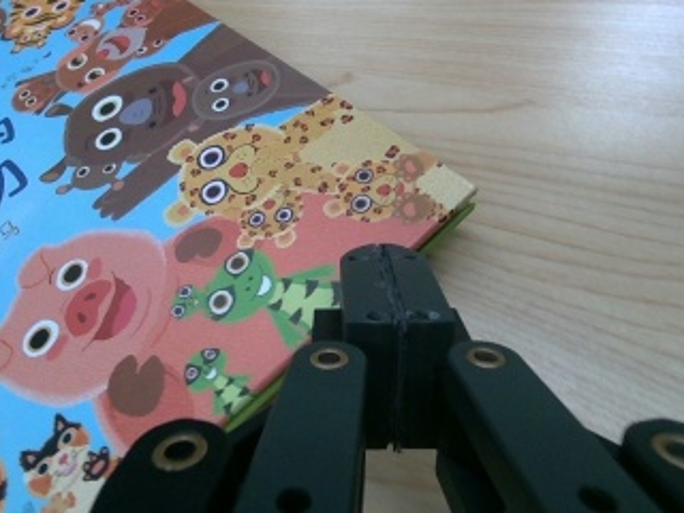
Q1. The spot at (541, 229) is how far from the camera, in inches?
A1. approximately 5 in

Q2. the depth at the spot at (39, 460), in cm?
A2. approximately 9 cm

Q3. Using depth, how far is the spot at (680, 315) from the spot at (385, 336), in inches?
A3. approximately 3 in

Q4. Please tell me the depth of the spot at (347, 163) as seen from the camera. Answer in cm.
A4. approximately 11 cm

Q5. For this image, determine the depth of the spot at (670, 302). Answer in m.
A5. approximately 0.11 m

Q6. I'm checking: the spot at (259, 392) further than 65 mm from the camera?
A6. yes

